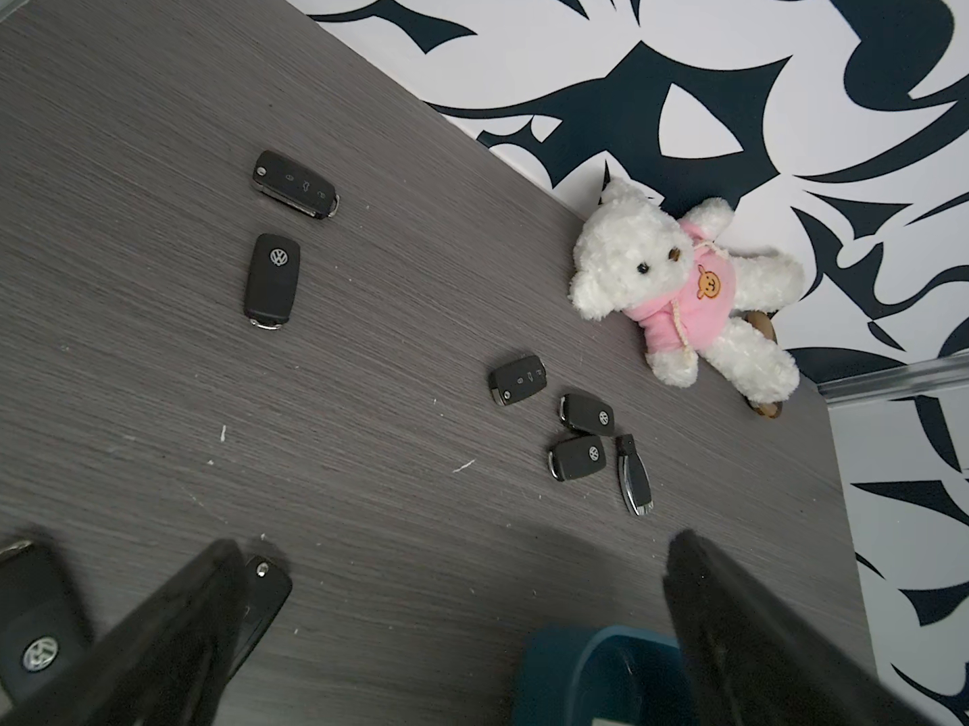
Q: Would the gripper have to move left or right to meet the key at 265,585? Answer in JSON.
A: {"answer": "left"}
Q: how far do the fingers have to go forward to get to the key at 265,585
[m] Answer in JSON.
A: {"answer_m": 0.111}
